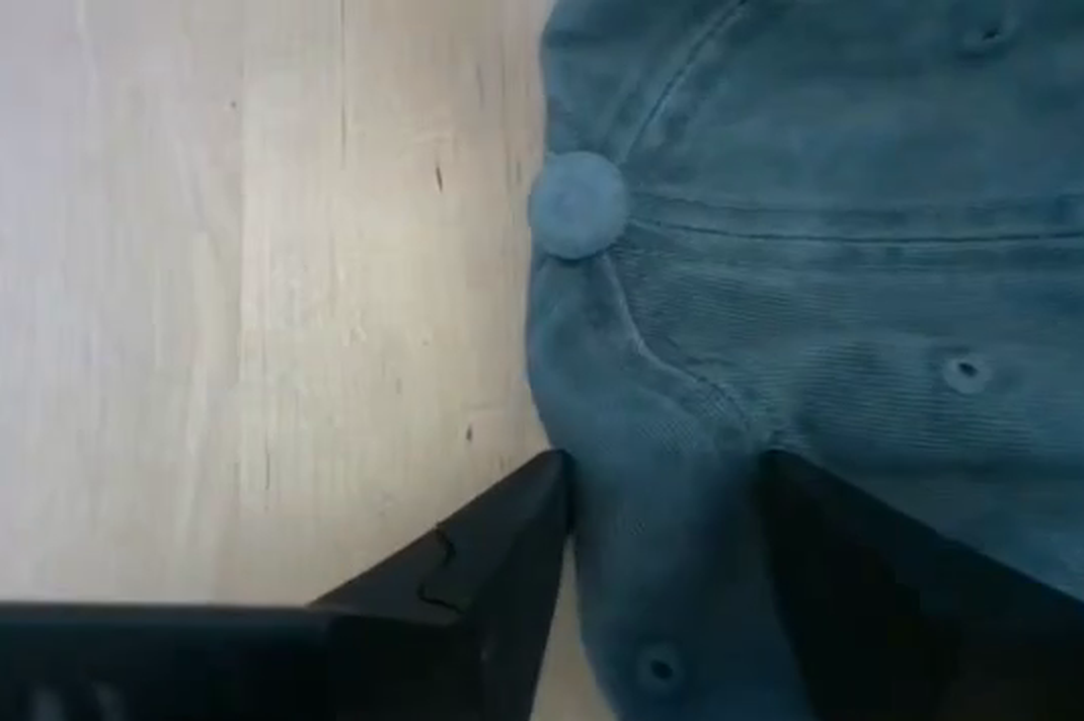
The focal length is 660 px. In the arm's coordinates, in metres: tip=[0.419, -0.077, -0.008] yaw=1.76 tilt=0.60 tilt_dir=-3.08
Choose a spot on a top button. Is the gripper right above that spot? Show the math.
Top button: at (580, 203)
Going straight down, the gripper lands at: (662, 484)
Error right in the image ≈ -0.015 m
Error up in the image ≈ 0.046 m
Image right, in the arm's axes = (cos(yaw), sin(yaw)) = (cos(1.76), sin(1.76)) = (-0.188, 0.982)
Image up, in the arm's axes = (-sin(yaw), cos(yaw)) = (-0.982, -0.188)
Move = error right × image right + error up × image up = -0.015 × (-0.188, 0.982) + 0.046 × (-0.982, -0.188) = (-0.042, -0.023) m
Goal = tip + move = (0.419, -0.077) + (-0.042, -0.023) = (0.377, -0.100) m
Distance to move = √((-0.042)² + (-0.023)²) = 0.048 m
Lined up (within 0.02 m)? 0.048 ≥ 0.02, so no
